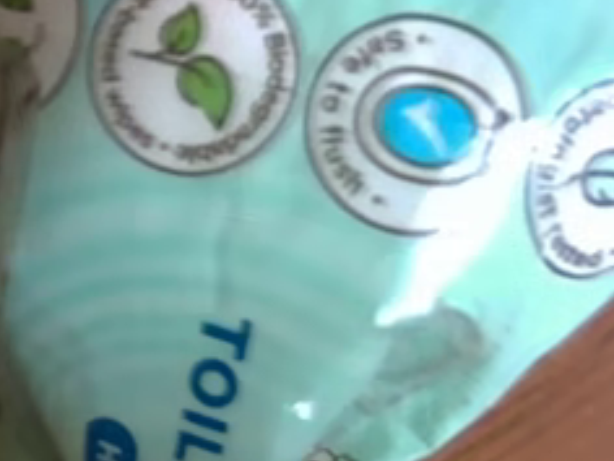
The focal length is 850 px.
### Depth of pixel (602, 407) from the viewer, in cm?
26.7 centimeters

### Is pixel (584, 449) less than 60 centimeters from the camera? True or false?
true

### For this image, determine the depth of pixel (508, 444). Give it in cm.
23.6 centimeters

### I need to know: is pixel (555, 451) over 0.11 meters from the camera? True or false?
true

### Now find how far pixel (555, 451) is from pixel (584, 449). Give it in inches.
0.7 inches

